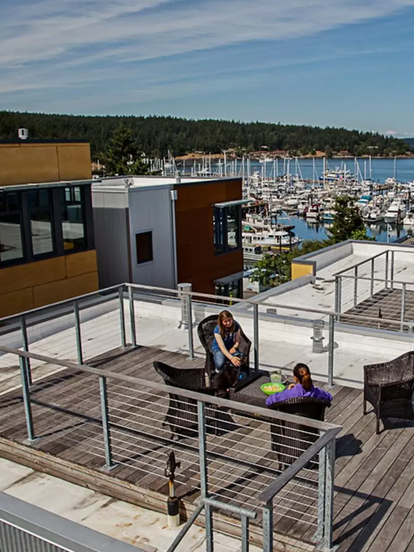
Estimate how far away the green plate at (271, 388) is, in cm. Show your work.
Edges: (261, 391), (283, 384)
Real size ≈ 26.1 cm
Size in the image = sqrt((283 - 261)^2 + (391 - 384)^2) = 23 px
Focal length ≈ 620 px
Distance = focal length * real size / size in the image = 620 * 26.1 / 23 = 703.6 cm
